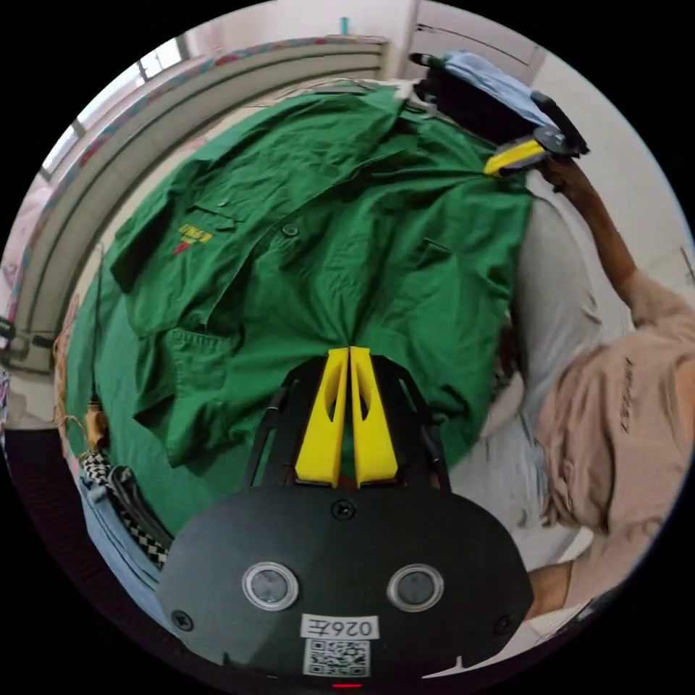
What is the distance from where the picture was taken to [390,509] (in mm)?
45

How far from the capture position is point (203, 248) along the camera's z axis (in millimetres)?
220

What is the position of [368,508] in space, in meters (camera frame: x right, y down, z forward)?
(0.005, 0.042, 0.046)

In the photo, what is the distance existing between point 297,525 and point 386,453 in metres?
0.04

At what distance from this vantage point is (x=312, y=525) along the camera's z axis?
41 mm

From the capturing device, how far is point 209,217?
236 millimetres

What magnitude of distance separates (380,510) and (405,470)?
2.0 cm

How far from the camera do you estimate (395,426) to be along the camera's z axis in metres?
0.08

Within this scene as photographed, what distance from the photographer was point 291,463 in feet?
0.21

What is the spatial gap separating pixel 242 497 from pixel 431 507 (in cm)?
5.5

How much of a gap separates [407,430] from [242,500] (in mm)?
63

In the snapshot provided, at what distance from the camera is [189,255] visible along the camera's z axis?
0.21m

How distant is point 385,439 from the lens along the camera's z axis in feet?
0.23

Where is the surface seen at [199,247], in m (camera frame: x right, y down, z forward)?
(-0.216, -0.152, 0.220)

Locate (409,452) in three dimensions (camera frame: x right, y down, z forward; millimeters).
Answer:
(21, 36, 67)

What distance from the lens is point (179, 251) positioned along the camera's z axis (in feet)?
0.70
